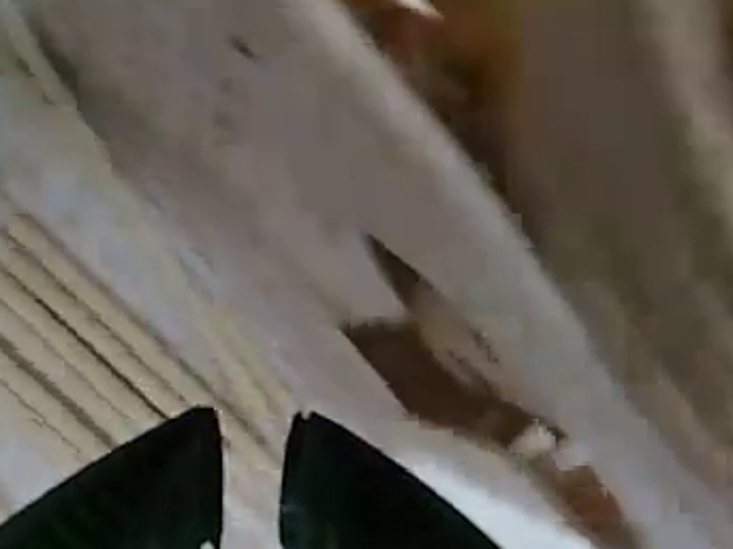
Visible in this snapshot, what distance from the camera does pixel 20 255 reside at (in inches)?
8.73

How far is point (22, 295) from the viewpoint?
8.70 inches

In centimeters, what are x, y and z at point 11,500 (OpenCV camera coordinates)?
(-8.3, 5.3, 21.9)

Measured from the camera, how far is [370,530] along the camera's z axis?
0.110 m

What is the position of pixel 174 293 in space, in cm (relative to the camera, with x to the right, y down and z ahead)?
(-4.7, 0.5, 23.3)

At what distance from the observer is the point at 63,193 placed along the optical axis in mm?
227

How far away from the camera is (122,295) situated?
0.229m

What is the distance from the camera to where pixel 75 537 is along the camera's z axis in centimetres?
10.3

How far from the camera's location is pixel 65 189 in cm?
22.7

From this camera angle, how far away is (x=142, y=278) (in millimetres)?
231

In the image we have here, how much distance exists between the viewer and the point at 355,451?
0.425ft

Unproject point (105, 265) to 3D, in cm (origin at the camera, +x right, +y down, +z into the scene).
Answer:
(-6.3, -0.2, 22.8)
